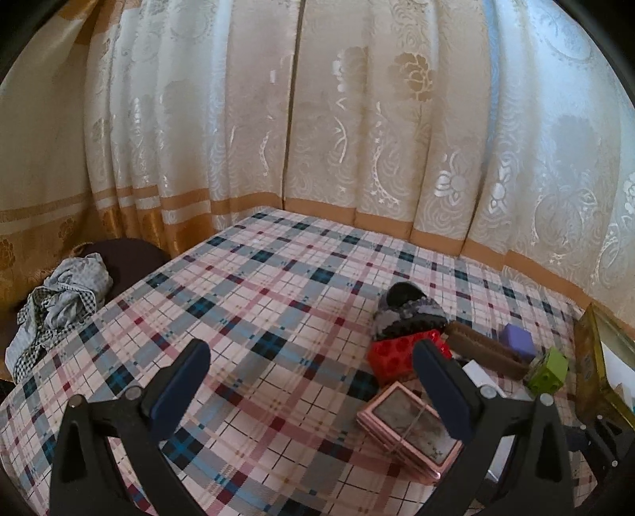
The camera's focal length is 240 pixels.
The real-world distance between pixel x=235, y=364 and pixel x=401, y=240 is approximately 30.8 cm.
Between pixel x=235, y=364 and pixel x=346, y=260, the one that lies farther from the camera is pixel x=346, y=260.
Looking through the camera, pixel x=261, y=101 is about 32.1 cm away.
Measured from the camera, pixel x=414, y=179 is 31.5 cm away.
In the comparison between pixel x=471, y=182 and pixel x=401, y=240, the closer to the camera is pixel x=471, y=182.
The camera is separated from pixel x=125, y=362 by 15.2 cm.
